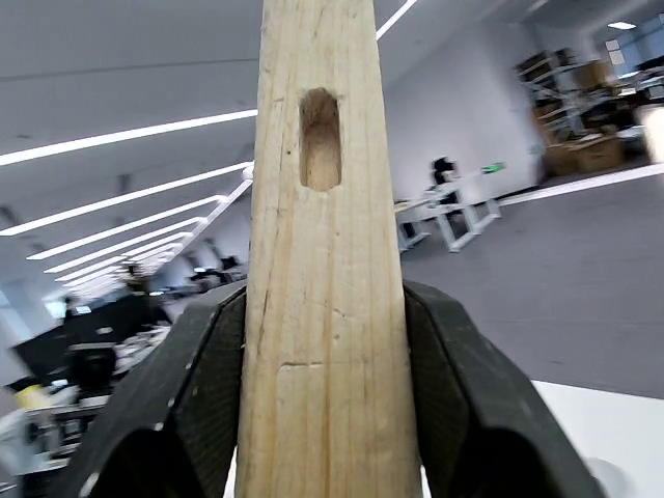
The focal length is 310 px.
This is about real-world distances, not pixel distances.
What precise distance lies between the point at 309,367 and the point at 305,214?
0.038 m

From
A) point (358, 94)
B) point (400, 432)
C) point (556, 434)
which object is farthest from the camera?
point (358, 94)

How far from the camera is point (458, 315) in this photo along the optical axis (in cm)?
6.6

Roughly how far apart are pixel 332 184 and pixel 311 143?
0.015 meters

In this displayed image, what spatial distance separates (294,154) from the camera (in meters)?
0.085

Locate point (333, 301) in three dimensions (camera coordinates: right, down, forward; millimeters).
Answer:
(1, 8, 76)

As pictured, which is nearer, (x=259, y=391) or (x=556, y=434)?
(x=556, y=434)

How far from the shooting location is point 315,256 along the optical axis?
7.8cm

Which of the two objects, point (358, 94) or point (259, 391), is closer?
point (259, 391)

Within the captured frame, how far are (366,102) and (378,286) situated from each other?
5.4cm

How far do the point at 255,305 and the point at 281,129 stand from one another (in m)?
0.049

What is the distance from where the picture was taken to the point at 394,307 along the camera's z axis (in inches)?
2.98

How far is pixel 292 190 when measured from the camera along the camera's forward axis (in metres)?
0.082

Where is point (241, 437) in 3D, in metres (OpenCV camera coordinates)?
(-0.019, 0.037, 0.069)

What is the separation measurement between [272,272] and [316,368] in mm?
25

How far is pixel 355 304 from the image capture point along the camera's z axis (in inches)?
2.98

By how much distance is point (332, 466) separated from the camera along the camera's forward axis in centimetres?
6.7

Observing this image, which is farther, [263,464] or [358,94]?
[358,94]

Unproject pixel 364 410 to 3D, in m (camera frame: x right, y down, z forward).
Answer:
(0.008, 0.031, 0.069)

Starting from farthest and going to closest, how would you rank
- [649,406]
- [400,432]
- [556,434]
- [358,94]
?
[649,406] > [358,94] > [400,432] > [556,434]

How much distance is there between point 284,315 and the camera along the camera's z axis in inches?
2.94

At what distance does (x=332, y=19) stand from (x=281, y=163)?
0.053 metres

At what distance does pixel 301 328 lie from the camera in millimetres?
74
